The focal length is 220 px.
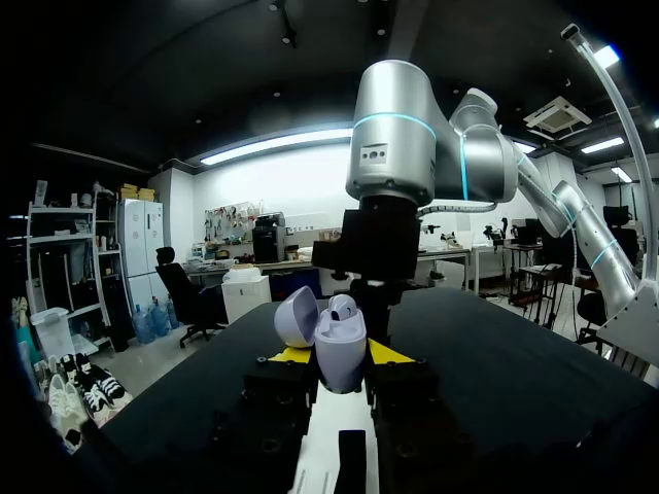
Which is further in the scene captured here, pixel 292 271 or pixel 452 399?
pixel 292 271

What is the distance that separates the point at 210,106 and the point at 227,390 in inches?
145.04

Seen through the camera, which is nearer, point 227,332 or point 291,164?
point 227,332

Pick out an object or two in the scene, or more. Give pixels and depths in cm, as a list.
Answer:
- case [339,338]: 10.9 cm

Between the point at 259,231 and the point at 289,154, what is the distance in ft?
4.638

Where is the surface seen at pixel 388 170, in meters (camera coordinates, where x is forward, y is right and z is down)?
(0.178, 0.039, -0.078)

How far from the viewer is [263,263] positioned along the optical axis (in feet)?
8.716

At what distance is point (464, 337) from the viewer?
34.1cm

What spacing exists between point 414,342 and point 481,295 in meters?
3.134

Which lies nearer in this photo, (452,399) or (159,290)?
(452,399)

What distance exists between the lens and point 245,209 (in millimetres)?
3130

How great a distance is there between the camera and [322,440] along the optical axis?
0.152m

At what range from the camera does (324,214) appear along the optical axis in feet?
10.254

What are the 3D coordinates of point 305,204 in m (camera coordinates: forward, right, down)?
(3.133, -0.585, -0.818)

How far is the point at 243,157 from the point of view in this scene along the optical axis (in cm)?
311.9

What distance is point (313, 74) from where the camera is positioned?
207.6 cm

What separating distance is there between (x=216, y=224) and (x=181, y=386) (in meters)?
3.616

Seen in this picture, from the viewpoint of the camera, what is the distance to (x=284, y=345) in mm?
389
